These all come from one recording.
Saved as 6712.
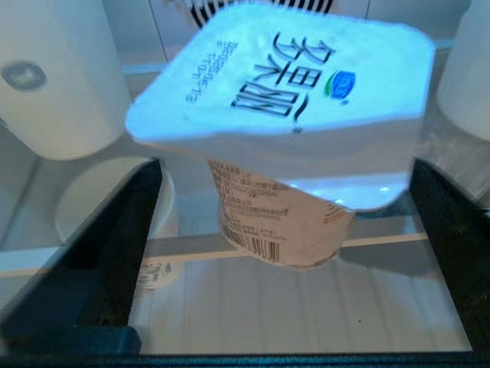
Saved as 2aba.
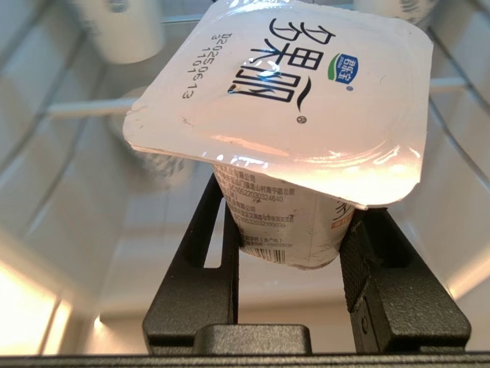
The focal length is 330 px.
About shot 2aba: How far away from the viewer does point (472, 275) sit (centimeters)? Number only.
23.1

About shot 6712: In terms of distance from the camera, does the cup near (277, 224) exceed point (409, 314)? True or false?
false

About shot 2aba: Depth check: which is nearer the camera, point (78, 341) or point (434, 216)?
point (434, 216)

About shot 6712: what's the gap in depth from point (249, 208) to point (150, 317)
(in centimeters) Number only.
16.0

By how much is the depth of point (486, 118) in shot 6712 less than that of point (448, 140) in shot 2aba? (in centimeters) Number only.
12.1

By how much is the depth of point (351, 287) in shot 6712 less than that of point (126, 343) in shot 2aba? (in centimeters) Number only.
7.1

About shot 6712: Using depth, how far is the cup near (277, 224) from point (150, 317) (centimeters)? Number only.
20.0

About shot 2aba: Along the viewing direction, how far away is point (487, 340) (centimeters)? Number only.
22.1

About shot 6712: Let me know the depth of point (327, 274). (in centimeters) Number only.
26.7

